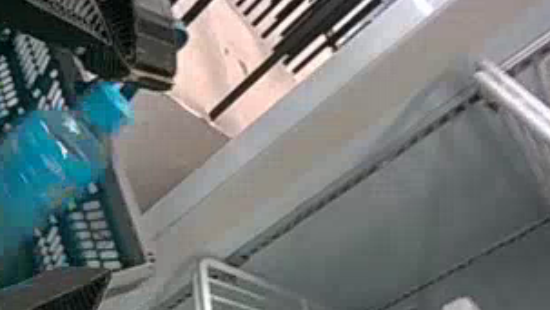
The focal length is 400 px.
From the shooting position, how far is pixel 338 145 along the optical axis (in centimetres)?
32.6

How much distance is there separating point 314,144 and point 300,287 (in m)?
0.23

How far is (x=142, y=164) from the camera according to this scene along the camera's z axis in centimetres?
113.9

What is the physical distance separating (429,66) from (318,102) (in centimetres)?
8.4

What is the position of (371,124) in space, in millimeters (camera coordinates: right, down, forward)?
(75, -25, 318)

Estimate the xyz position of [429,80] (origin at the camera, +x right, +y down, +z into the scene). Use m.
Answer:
(0.115, -0.056, 0.302)

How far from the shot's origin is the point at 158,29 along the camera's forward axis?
204 millimetres

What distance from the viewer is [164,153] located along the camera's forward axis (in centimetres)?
114.0

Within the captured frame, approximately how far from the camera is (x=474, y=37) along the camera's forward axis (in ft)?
0.94

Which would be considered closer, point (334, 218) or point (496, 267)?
point (334, 218)

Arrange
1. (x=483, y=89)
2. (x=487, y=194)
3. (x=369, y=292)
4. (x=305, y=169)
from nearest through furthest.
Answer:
(x=483, y=89), (x=305, y=169), (x=487, y=194), (x=369, y=292)

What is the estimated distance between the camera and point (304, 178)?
34.2cm

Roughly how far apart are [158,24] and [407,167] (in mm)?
256

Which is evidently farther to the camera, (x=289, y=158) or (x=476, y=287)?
(x=476, y=287)

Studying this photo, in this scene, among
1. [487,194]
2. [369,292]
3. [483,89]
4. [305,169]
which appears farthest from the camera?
[369,292]

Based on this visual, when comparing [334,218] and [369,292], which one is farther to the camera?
[369,292]

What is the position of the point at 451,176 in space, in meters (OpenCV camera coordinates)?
(0.169, 0.021, 0.391)

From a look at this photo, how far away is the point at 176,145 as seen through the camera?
1.14m

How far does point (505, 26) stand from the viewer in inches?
11.26

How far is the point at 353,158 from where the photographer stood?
339 mm

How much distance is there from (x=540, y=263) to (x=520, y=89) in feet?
1.15

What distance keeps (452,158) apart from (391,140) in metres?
0.08

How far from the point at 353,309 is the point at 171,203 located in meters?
0.33
